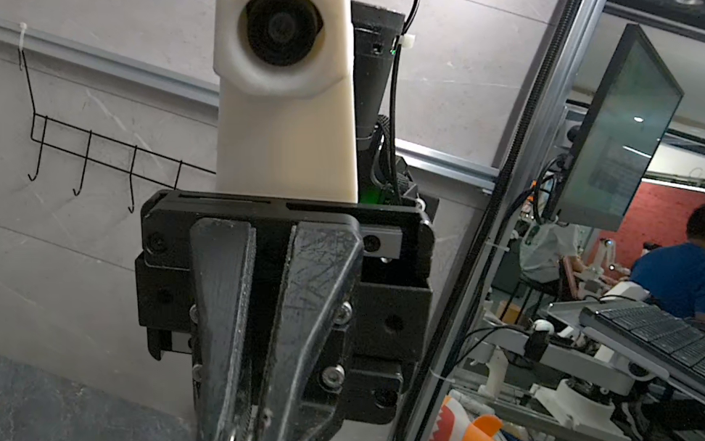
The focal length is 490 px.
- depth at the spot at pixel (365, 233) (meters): 0.176
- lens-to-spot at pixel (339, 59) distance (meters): 0.140
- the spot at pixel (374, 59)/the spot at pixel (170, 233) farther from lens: spot at pixel (374, 59)
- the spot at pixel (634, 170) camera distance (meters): 0.799
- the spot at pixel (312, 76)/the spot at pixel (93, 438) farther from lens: spot at pixel (93, 438)
